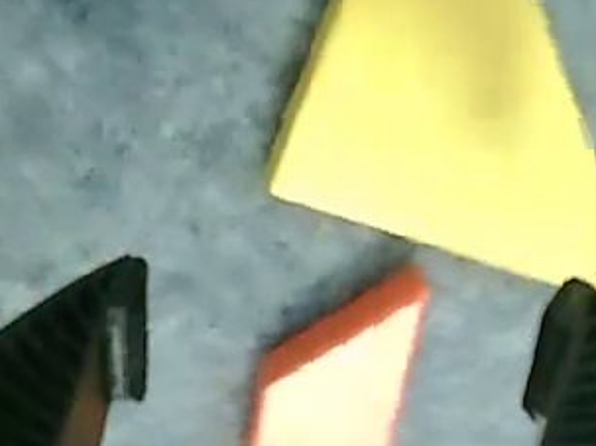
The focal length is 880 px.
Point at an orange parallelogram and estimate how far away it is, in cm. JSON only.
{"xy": [327, 419], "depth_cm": 16.1}
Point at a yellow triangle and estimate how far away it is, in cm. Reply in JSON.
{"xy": [451, 69], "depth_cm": 13.8}
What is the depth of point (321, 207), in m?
0.145
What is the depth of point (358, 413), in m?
0.161
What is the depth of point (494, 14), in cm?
13.6
